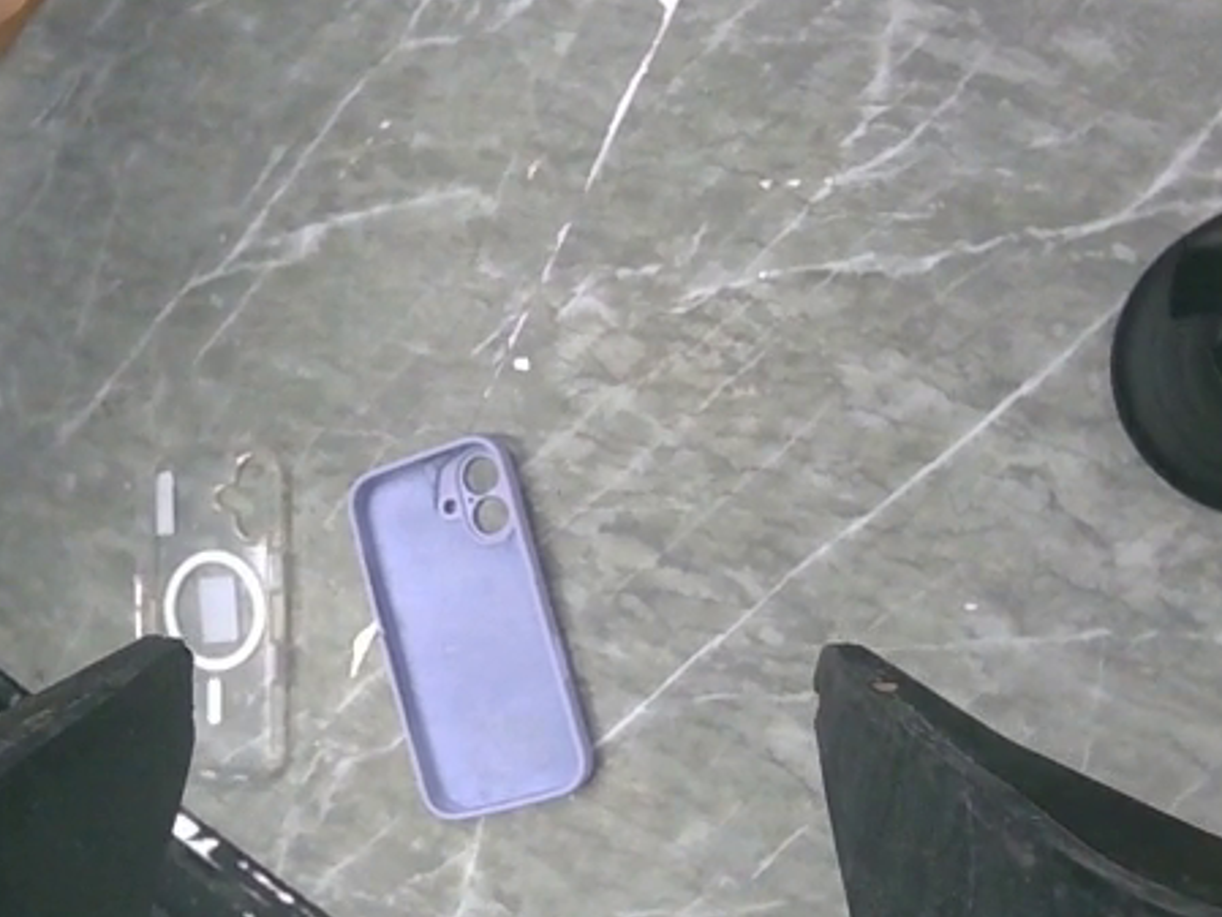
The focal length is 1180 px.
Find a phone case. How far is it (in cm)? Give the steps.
Location: (485, 697)
Edge pixels: (420, 455), (517, 807)
Size in the image = sqrt((517 - 420)**2 + (807 - 455)**2) = 365 px
Physical size ~ 15.4 cm
Distance = focal length * physical size / size in the image = 1180 * 15.4 / 365 = 49.8 cm
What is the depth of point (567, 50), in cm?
49.4
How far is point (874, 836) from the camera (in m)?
0.12
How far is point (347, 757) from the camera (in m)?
0.52
